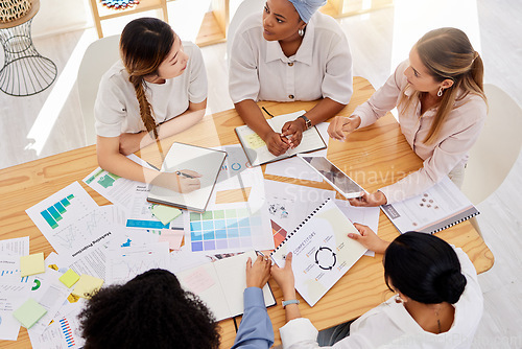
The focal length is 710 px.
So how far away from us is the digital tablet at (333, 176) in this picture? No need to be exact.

235 centimetres.

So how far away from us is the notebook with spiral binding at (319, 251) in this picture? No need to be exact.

218 centimetres.

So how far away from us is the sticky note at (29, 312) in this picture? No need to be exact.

205 centimetres.

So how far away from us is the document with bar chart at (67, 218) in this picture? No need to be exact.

225 centimetres.

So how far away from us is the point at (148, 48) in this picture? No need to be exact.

228 centimetres.

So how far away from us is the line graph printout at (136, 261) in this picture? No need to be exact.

216 centimetres.

